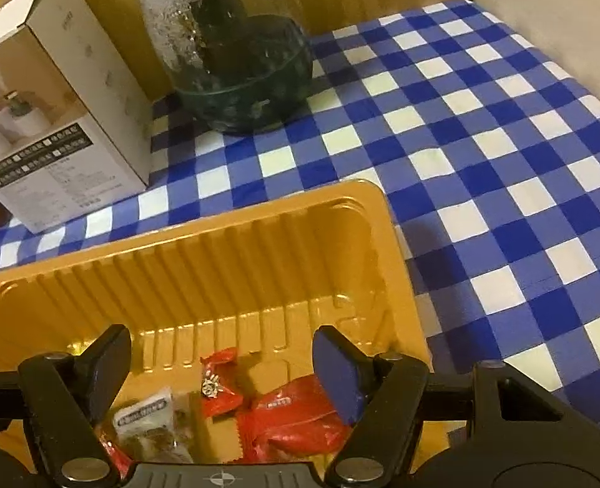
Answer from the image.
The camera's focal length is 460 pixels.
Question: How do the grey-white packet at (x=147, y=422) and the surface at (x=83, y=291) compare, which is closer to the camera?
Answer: The grey-white packet at (x=147, y=422).

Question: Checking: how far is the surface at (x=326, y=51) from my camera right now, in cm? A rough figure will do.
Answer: 44 cm.

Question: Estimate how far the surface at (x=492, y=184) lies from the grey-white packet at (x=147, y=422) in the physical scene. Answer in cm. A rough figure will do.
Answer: 26 cm.

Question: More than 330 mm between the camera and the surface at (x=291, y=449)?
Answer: No.

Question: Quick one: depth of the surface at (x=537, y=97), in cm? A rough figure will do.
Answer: 34 cm.

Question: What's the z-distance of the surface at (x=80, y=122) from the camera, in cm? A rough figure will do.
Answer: 32 cm.

